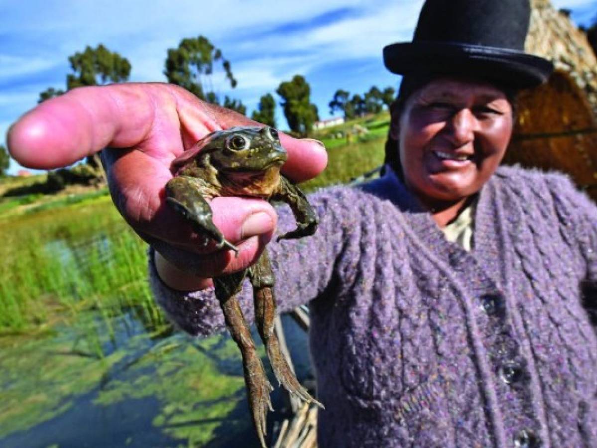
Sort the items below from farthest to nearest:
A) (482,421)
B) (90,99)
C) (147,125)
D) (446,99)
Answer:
(446,99)
(482,421)
(147,125)
(90,99)

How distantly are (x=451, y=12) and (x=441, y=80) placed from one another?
13.1 inches

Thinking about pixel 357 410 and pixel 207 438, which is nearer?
pixel 357 410

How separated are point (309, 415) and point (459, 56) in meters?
2.43

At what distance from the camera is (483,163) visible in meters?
2.06

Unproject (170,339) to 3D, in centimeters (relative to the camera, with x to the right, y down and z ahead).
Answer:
(-153, 138, 523)

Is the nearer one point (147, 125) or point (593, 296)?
point (147, 125)

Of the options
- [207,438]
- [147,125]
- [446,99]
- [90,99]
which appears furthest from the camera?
[207,438]

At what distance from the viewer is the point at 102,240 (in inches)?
433

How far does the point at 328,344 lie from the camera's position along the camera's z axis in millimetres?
1930

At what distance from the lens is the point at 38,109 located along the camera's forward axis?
625 mm

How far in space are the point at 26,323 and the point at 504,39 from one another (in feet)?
21.0

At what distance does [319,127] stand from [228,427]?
60.8 meters

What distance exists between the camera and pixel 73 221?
1510cm

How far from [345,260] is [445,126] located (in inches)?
31.4

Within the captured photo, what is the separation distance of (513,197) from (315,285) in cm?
106

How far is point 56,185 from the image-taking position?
3644 centimetres

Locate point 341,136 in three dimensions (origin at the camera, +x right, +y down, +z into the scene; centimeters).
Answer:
(346, -698, 3481)

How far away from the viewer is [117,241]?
7.95 metres

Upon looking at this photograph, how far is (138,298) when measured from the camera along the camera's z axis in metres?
5.87

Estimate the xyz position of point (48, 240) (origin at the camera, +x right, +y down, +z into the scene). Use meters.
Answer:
(-7.26, 0.47, 12.64)

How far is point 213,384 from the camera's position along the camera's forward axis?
4.42 meters

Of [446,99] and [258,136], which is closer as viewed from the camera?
[258,136]
